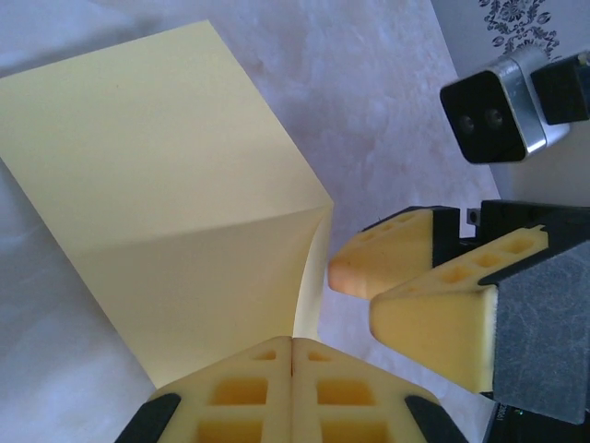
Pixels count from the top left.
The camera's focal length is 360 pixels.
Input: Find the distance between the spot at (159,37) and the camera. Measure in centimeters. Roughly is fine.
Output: It's roughly 16 cm from the lens.
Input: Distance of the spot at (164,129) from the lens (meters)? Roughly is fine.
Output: 0.15 m.
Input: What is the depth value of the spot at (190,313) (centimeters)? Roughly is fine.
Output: Estimated at 13 cm.
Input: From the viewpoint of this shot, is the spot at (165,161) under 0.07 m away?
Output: no
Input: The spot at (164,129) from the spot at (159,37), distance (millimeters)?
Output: Roughly 45 mm in a straight line.
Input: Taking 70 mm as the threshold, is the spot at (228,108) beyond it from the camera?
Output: yes
